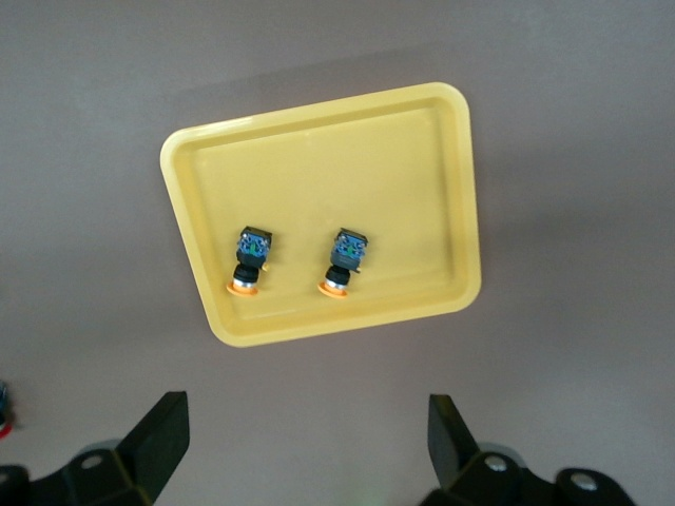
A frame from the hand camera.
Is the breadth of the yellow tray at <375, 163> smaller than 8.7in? no
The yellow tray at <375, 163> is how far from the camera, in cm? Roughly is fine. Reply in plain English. The z-distance from the camera to the yellow tray at <375, 163> is 47cm.
